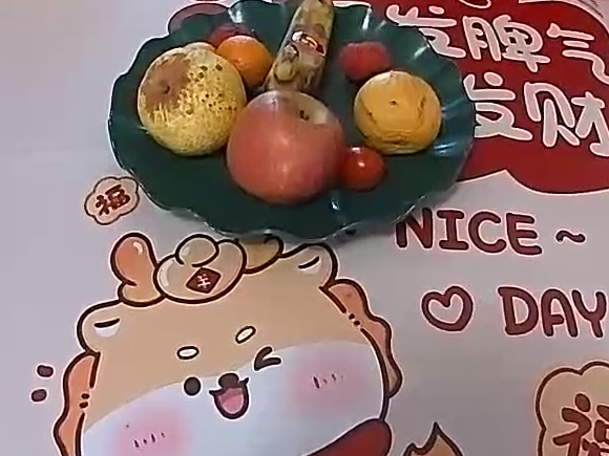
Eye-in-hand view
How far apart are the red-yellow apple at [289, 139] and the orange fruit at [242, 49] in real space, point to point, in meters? 0.106 meters
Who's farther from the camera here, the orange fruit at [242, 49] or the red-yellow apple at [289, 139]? The orange fruit
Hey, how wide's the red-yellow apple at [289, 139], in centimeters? 6.4 centimeters
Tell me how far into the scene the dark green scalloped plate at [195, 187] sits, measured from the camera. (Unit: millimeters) 382 millimeters
